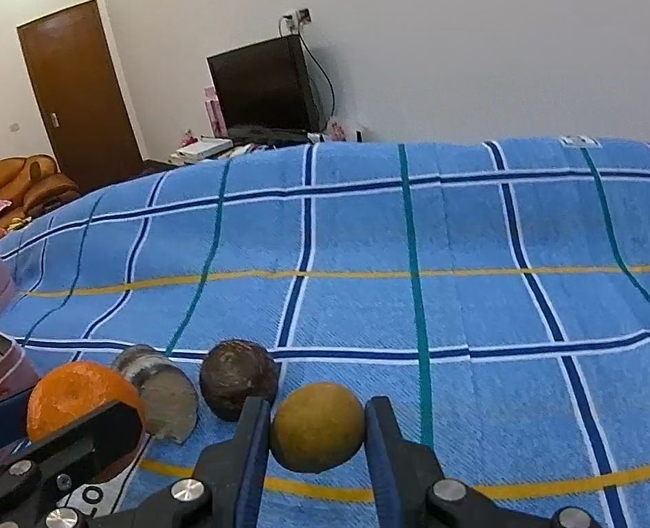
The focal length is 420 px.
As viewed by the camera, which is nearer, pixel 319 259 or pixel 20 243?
pixel 319 259

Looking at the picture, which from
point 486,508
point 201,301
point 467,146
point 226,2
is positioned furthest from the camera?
point 226,2

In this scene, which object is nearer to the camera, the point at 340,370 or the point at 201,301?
the point at 340,370

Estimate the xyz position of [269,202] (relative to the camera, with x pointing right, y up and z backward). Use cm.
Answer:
(-4.5, 5.0, -34.0)

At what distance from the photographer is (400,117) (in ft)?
5.00

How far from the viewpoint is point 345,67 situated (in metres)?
1.60

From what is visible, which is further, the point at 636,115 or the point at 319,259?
the point at 636,115

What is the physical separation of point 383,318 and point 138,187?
291 millimetres

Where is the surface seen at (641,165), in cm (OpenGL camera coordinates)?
(25.4, 8.6, -26.3)

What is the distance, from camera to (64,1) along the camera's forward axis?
10.063ft

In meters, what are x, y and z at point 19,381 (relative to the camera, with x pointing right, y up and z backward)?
(-0.183, -0.066, -0.197)

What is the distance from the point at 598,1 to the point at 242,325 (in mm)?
1195

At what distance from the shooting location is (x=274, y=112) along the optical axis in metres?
1.87

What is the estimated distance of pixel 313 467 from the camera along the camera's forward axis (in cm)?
10.5

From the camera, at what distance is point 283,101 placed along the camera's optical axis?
1777 mm

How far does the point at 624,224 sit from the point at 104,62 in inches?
182.85

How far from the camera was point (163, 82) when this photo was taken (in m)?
3.00

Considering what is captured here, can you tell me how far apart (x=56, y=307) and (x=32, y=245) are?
142 mm

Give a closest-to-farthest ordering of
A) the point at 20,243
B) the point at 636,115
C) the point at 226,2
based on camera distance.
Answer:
the point at 20,243 < the point at 636,115 < the point at 226,2

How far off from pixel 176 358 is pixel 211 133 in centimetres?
277.3

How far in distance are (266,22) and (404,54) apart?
2.723 ft

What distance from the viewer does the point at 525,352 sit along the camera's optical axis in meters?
0.20

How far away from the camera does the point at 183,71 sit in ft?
8.75
